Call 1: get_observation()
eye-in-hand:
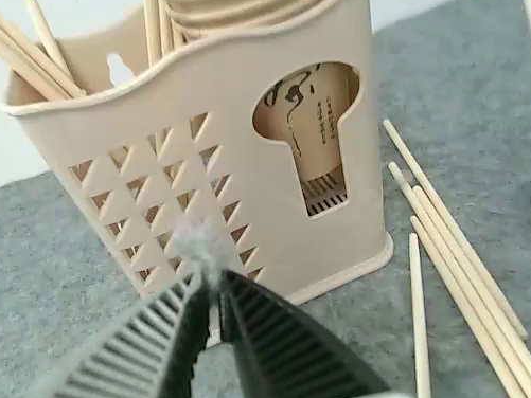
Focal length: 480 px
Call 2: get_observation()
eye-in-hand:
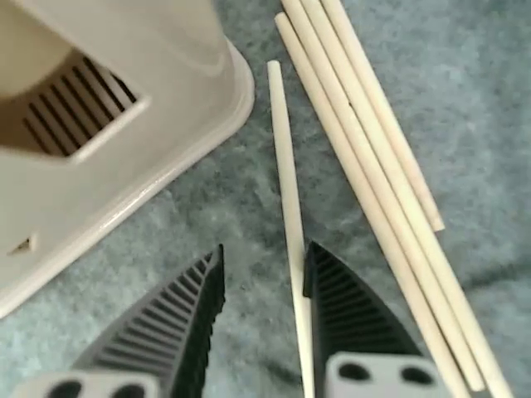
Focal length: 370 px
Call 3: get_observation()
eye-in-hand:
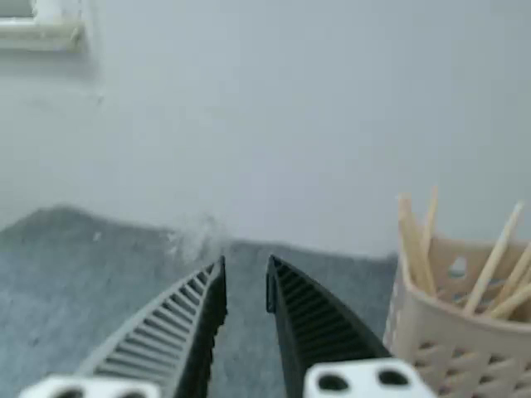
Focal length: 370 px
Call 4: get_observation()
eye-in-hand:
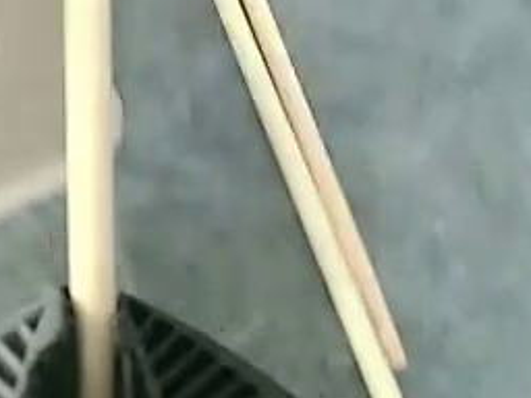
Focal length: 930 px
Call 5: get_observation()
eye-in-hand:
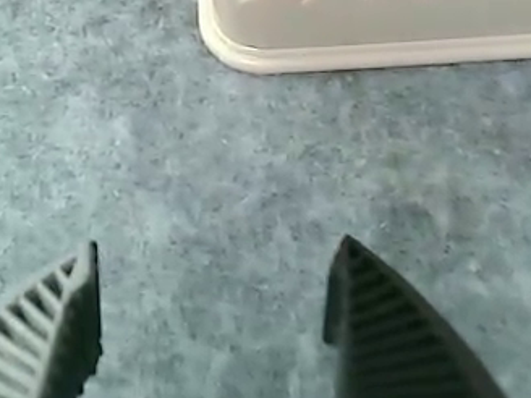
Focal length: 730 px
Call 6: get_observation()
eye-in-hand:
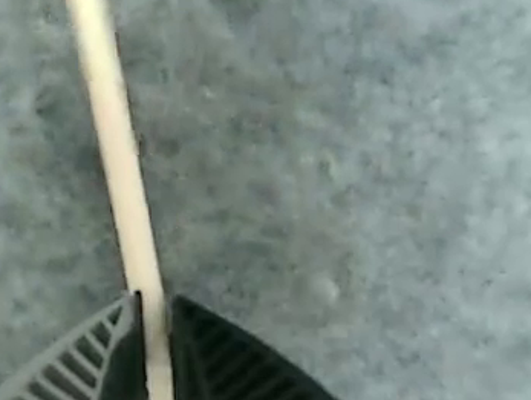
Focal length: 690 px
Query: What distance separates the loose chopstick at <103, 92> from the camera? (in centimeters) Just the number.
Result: 12.0
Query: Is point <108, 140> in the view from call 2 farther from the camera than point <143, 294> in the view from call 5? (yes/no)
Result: no
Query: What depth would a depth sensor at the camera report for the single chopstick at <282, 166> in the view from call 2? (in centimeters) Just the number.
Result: 13.3
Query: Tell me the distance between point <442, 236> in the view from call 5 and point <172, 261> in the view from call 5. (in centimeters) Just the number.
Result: 6.7
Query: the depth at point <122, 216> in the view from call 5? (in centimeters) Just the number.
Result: 18.7
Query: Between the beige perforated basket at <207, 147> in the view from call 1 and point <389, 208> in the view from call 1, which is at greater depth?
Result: point <389, 208> in the view from call 1
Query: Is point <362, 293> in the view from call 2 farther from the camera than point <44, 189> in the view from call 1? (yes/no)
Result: no
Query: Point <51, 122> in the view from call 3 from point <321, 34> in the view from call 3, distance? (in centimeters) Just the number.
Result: 35.9
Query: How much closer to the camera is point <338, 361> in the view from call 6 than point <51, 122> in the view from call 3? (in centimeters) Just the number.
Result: 36.2
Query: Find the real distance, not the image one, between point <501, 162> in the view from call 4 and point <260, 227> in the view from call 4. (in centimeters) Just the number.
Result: 5.7
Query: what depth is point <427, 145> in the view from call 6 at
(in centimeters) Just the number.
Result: 12.8
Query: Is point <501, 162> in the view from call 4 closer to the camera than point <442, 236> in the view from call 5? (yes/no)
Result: no
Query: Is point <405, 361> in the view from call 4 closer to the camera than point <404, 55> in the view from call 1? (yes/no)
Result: yes
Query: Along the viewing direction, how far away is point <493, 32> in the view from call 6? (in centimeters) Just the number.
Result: 12.9
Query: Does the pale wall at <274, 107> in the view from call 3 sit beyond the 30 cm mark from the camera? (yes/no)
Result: yes
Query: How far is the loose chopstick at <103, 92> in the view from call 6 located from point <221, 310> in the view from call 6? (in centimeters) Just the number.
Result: 4.4
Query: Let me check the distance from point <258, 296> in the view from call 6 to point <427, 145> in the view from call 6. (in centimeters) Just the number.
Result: 4.1
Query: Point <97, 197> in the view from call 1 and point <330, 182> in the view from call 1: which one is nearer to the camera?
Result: point <97, 197> in the view from call 1
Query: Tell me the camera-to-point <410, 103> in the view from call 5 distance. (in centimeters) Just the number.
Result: 20.5
